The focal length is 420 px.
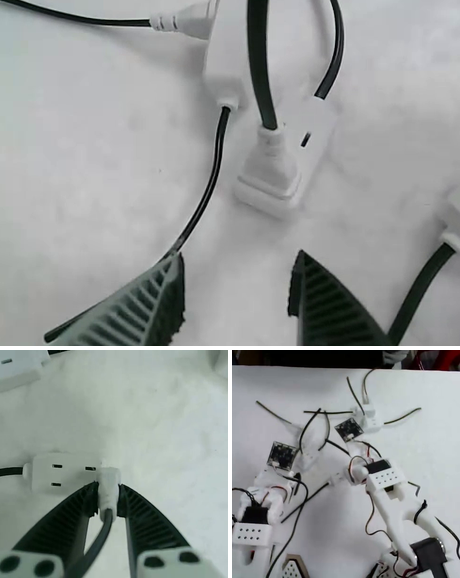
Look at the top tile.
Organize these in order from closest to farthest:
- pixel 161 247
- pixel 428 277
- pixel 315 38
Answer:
pixel 428 277, pixel 161 247, pixel 315 38

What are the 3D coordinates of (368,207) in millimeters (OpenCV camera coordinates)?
(62, 16, 192)

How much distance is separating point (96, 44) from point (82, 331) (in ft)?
0.65

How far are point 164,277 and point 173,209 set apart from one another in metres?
0.09

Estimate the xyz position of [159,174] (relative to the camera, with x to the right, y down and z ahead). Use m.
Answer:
(-0.036, 0.001, 0.214)

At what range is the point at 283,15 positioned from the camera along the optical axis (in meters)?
0.24

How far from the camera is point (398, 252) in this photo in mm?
183

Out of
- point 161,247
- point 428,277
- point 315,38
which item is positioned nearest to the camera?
point 428,277

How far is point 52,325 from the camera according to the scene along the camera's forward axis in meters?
0.18

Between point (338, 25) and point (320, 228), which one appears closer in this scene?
point (320, 228)

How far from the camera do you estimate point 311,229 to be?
192 mm

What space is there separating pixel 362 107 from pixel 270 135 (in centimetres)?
8.1

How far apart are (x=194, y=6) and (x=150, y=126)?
0.07 meters

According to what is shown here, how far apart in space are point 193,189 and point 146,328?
11.6cm

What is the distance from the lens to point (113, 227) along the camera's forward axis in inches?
8.14

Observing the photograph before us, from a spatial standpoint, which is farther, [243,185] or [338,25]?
[338,25]

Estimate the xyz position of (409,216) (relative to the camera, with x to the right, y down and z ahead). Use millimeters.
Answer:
(77, 19, 188)

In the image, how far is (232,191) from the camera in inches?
8.03

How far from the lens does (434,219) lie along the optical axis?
0.610 ft

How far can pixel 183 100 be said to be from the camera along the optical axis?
22.7 centimetres

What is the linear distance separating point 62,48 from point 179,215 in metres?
0.13

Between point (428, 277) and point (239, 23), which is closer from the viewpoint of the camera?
point (428, 277)

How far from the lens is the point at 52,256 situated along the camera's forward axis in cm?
20.1
